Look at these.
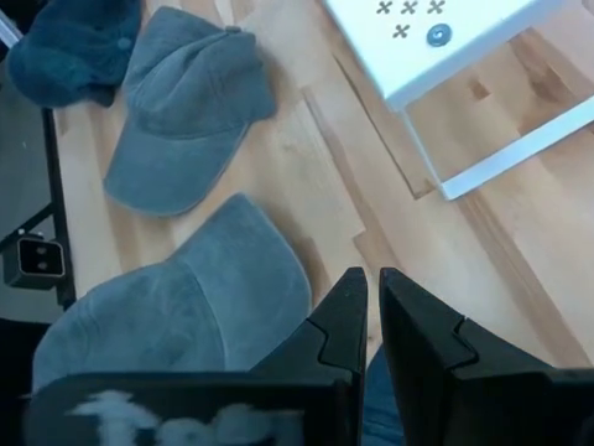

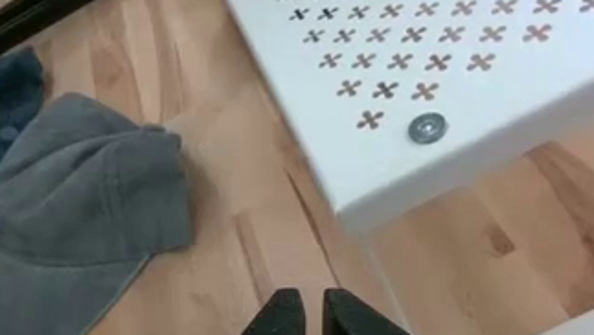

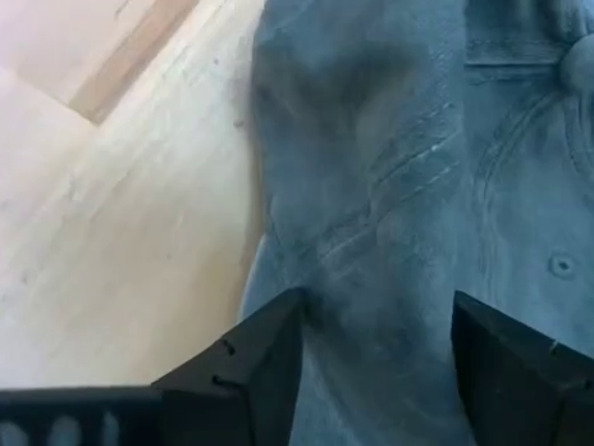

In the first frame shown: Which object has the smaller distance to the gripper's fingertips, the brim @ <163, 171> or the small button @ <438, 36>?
small button

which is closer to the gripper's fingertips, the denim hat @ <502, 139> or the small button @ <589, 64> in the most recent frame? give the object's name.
denim hat

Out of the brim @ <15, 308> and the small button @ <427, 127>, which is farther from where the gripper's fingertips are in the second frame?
brim

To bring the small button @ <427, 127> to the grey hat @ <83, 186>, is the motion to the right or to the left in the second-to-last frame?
left

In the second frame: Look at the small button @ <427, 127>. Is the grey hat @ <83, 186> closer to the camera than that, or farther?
farther

